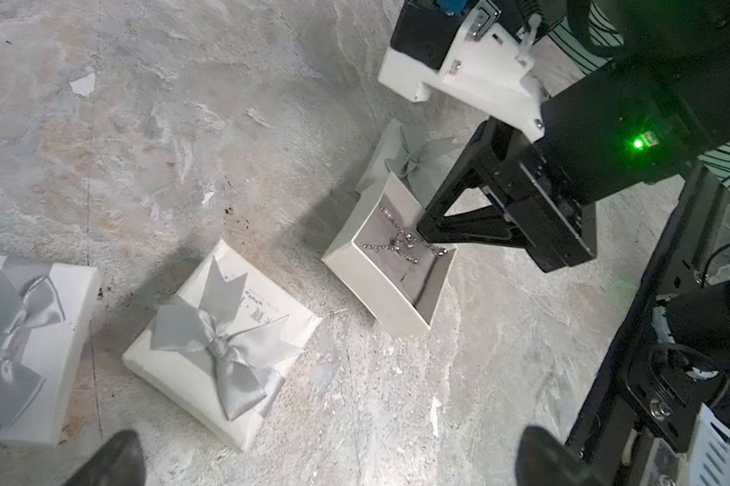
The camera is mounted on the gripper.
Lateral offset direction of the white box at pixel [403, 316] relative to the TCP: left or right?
right
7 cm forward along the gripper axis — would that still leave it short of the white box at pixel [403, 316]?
yep
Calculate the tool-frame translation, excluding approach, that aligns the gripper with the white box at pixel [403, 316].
right by 4.8 cm, then down by 10.0 cm
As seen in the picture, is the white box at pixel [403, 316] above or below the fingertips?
above
